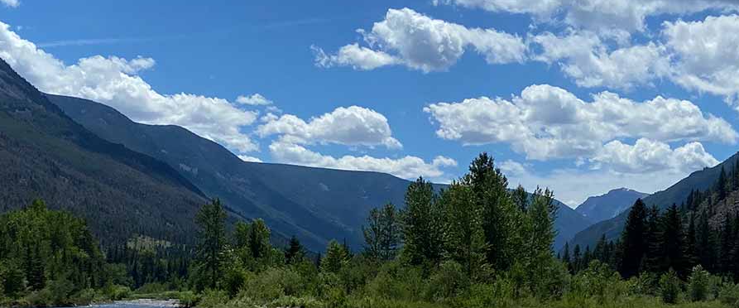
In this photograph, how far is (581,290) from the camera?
72.1m

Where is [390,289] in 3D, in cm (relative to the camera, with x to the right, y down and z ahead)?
(205, 1335, 7392)

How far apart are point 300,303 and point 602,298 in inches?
1162

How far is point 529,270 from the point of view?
3105 inches

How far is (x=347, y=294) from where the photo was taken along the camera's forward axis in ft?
251

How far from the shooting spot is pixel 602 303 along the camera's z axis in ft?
232

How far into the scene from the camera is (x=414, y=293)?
241ft

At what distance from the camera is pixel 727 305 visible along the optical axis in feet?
255

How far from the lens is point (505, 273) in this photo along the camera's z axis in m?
77.3

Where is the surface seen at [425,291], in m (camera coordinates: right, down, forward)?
(5.49, 13.44, 73.13)

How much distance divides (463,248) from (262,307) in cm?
2169

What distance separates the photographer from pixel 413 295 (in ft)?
241

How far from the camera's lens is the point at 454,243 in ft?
259

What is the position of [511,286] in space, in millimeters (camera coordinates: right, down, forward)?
(13464, 12572, 71463)

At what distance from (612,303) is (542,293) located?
261 inches
